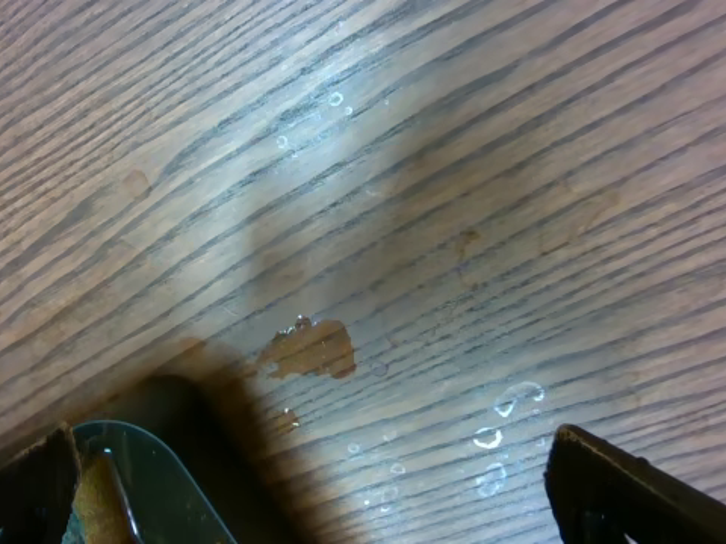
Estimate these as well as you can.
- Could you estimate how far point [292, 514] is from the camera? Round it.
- 20 centimetres
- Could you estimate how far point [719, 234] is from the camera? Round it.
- 17 centimetres
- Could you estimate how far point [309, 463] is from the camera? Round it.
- 19 centimetres
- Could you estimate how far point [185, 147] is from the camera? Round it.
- 16 centimetres
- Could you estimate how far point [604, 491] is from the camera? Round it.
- 8 centimetres
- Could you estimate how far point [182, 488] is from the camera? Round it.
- 15 centimetres
